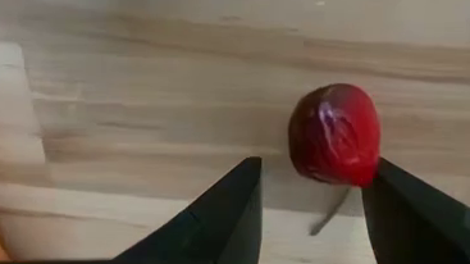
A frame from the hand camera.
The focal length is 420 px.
width across the red cherry at (x=334, y=135) ... 0.8 inches
camera range to the red cherry at (x=334, y=135) ... 3.7 inches
